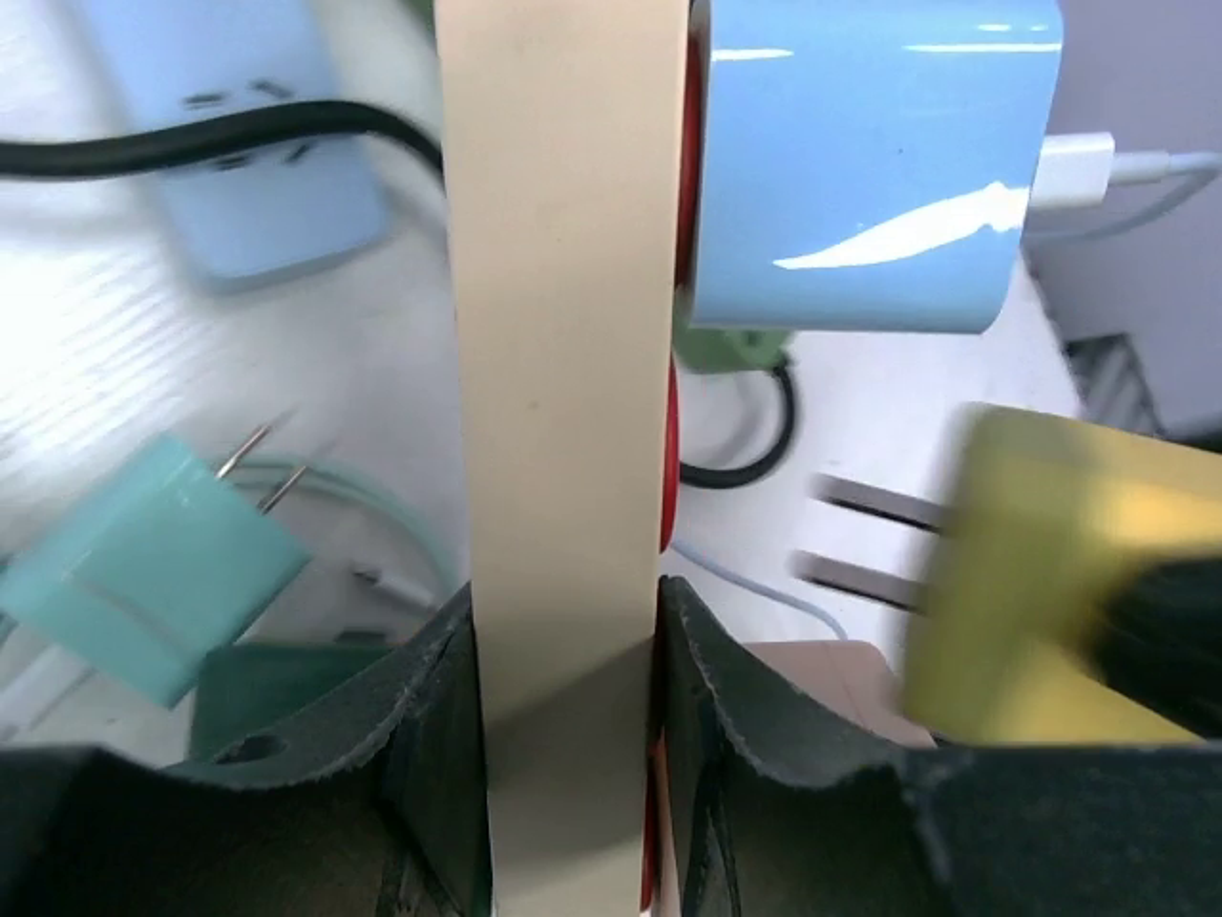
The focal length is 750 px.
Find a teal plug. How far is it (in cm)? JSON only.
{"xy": [163, 564], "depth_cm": 14.9}
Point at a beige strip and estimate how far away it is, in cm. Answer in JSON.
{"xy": [562, 90], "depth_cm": 8.4}
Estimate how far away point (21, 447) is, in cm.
15.7
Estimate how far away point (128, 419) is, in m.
0.168
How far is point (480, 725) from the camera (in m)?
0.115
